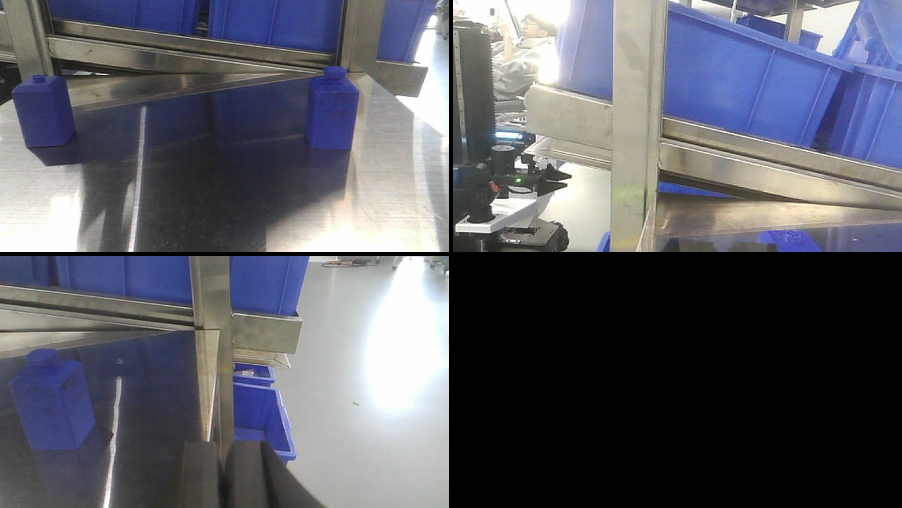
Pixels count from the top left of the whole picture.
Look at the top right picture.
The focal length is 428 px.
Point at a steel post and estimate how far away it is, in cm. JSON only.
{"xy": [635, 111], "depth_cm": 56.4}
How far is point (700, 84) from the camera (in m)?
0.676
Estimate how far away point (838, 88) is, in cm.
72.4
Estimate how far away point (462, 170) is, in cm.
116.1
